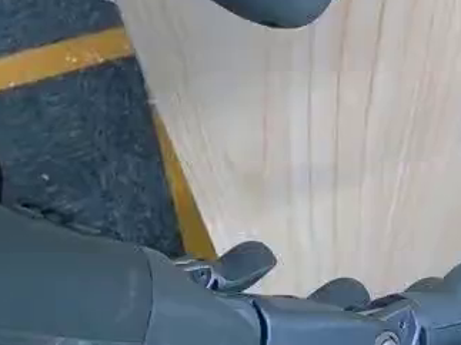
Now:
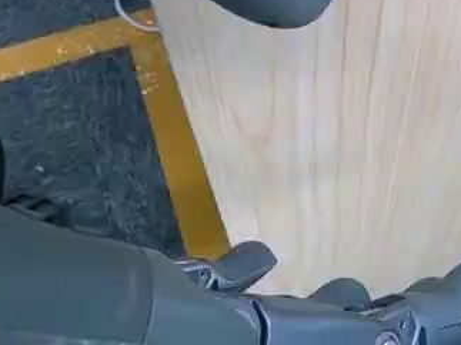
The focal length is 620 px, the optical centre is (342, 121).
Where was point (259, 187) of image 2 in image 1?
[253, 220]
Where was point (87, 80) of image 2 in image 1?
[95, 88]
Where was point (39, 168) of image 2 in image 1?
[44, 177]
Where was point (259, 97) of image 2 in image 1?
[250, 137]
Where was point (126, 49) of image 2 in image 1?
[134, 57]
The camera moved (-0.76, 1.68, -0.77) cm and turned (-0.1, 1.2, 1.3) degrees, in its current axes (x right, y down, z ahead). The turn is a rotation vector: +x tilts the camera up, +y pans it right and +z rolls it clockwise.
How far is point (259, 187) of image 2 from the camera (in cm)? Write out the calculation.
Same point in image 1: (253, 220)
Lens distortion: small
Corrected for the turn = (253, 220) rotated by (0.1, -1.2, -1.3) degrees = (242, 221)
Shift in y = 221 - 187 = 34 px
Pixels from centre = 221 - 121 = 100 px
Depth = (focal length * move down - pixels from centre * move ahead) / shift = (620 * 1.68 - 100 * (-0.77)) / 34 = (1041.6 - (-77)) / 34 = 1118.6 / 34 = 32.9 cm
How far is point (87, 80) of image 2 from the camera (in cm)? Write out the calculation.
Same point in image 1: (95, 88)
Lens distortion: small
Corrected for the turn = (95, 88) rotated by (0.1, -1.2, -1.3) degrees = (79, 92)
Shift in y = 92 - 80 = 12 px
Pixels from centre = 92 - 121 = -29 px
Depth = (focal length * move down - pixels from centre * move ahead) / shift = (620 * 1.68 - (-29) * (-0.77)) / 12 = (1041.6 - 22.33) / 12 = 1019.27 / 12 = 84.9 cm
